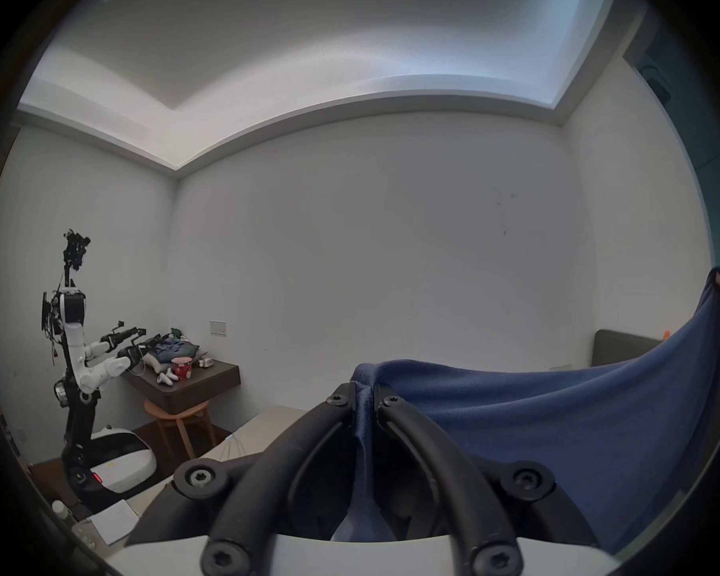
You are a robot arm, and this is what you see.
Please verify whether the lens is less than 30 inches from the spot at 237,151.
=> No
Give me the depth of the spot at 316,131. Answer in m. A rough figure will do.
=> The spot at 316,131 sits about 1.28 meters away.
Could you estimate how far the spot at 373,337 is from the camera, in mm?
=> It's about 1161 millimeters away.
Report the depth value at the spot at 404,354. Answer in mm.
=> About 1123 millimeters from the camera.
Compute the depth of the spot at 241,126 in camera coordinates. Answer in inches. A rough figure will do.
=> The depth is 54 inches.
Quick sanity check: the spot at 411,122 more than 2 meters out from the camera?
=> No
